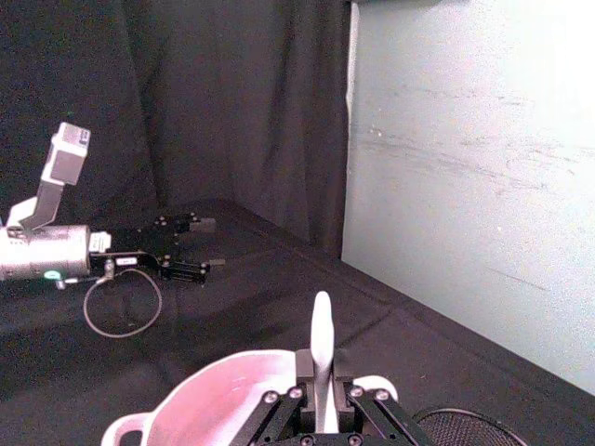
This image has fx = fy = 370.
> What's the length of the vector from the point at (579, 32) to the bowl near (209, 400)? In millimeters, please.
741 mm
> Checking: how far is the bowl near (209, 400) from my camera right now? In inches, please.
13.3 in
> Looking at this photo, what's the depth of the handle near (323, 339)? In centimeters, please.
14.8 cm
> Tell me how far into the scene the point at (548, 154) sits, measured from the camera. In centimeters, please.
64.4 cm
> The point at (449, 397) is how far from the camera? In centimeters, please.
39.2 cm
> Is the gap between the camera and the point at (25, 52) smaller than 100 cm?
Yes
